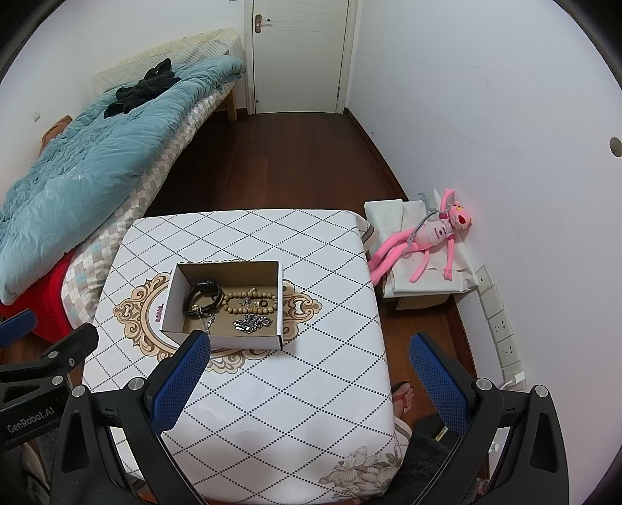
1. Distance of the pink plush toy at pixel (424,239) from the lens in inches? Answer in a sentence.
The pink plush toy at pixel (424,239) has a depth from the camera of 31.0 in.
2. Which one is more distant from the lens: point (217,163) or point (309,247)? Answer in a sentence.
Of point (217,163) and point (309,247), the more remote from the camera is point (217,163).
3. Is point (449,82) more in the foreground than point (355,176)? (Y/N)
Y.
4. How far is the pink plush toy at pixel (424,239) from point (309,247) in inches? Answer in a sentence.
The Euclidean distance from the pink plush toy at pixel (424,239) to point (309,247) measures 20.5 in.
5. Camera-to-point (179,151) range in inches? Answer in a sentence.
Along the camera's viewing axis, point (179,151) is 31.0 in out.
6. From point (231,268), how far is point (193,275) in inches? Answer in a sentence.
Point (193,275) lies at a distance from point (231,268) of about 3.0 in.
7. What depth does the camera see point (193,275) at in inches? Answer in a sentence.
Point (193,275) is at a depth of 14.8 in.
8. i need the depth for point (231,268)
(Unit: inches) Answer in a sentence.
The camera sees point (231,268) at a depth of 14.5 in.
